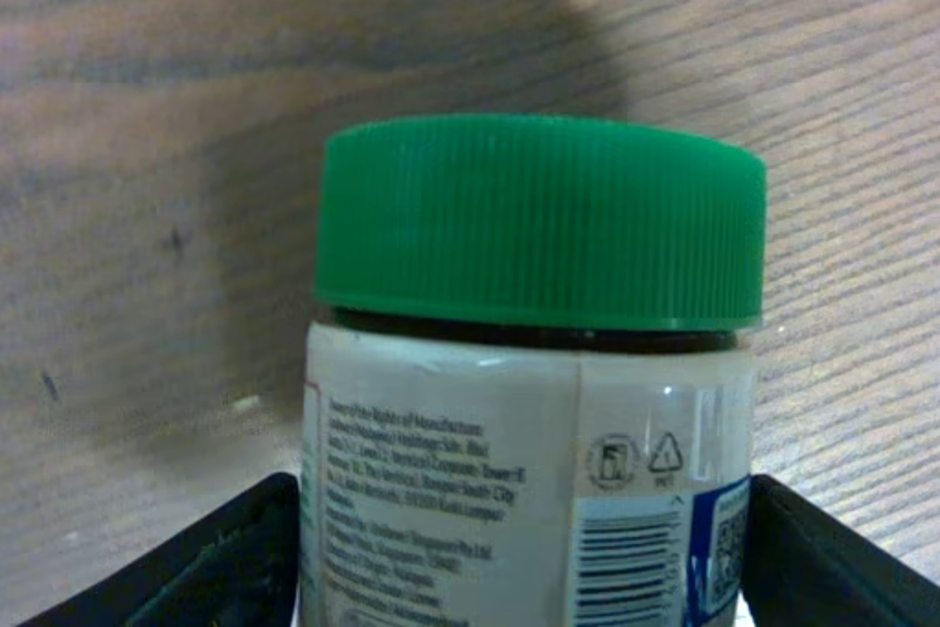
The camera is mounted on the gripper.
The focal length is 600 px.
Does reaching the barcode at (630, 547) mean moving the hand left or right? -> Right for the barcode at (630, 547).
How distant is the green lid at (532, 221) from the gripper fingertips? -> 5 cm in a straight line.
